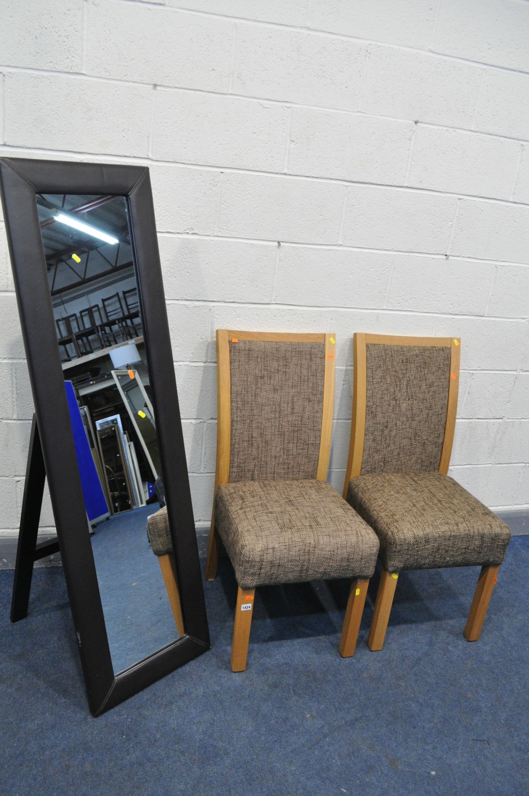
the tweed fabric seat cushion at pixel (292, 532)-the oak dining chair at pixel (282, 478) closer to camera ... The tweed fabric seat cushion.
the light oak chair frame at pixel (225, 479) span ... 1.03 m.
the tweed fabric seat cushion at pixel (292, 532) end-to-end length ... 0.46 m.
the tweed fabric seat cushion at pixel (292, 532) distance from the mirror easel stand at pixel (30, 529) ... 0.78 m.
direct distance the light oak chair frame at pixel (225, 479)–the mirror glass at pixel (112, 413) ... 0.47 m.
farther of the mirror glass and the light oak chair frame at pixel (225, 479) ... The light oak chair frame.
